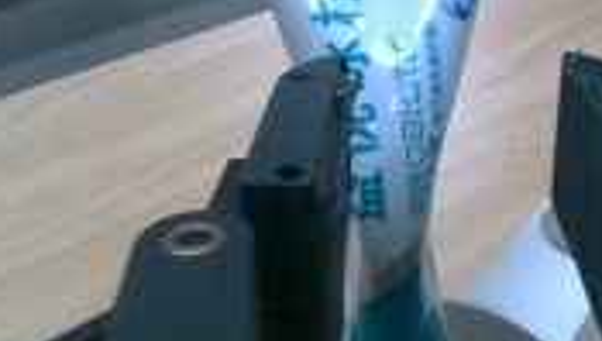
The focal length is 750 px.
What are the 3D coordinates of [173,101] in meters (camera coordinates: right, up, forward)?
(-0.064, 0.036, 0.387)

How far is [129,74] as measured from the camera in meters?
0.41

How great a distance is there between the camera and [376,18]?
94 mm

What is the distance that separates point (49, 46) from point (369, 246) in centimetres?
163.3

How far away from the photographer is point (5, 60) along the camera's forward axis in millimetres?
1595

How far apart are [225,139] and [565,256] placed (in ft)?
0.72

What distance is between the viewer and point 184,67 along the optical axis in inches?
16.10

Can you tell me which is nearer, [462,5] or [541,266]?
[462,5]

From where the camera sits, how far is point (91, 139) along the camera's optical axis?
14.56 inches

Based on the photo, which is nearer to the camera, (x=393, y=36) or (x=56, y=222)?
(x=393, y=36)

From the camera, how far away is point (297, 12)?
9.7 cm

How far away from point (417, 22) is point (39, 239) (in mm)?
265

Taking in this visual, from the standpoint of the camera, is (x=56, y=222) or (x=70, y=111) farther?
(x=70, y=111)

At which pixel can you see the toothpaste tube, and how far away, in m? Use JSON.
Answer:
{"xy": [380, 25], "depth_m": 0.094}

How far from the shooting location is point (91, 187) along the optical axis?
1.132 feet

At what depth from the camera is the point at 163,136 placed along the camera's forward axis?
0.37m

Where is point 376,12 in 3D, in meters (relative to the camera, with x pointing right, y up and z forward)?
(0.010, 0.020, 0.094)

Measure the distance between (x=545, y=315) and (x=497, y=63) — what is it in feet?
0.82
